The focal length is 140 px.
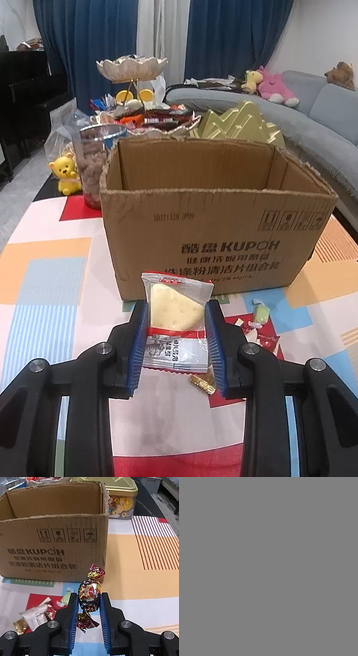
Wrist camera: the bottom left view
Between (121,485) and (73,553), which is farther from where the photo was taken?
(121,485)

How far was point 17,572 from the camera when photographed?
266mm

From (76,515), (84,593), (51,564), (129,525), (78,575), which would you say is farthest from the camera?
(129,525)

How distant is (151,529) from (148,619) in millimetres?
263

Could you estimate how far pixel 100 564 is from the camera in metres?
0.228

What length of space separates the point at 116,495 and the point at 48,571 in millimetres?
269

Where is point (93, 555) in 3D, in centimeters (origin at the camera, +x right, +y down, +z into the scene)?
(0.6, -1.6, 21.3)

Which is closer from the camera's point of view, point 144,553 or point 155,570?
point 155,570

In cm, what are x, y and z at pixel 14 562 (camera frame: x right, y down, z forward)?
(-13.8, -0.5, 24.0)

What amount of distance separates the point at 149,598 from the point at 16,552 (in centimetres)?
25.3

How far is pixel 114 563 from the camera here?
30.9 centimetres

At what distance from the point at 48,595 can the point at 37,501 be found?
20.9cm

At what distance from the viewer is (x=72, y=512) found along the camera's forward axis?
1.015ft

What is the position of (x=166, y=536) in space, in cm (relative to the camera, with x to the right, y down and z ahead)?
(22.1, -8.5, 36.4)

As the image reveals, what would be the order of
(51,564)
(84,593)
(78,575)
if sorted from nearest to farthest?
(84,593) → (51,564) → (78,575)

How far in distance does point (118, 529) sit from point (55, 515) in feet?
0.837

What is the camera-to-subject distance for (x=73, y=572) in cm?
25.1

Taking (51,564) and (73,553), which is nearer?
(73,553)

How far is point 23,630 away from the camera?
217 mm

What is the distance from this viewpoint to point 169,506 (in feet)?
4.046

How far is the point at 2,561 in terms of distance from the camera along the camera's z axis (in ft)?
0.779

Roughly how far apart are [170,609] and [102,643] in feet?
0.463

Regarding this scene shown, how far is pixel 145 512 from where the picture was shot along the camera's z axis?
44.3cm
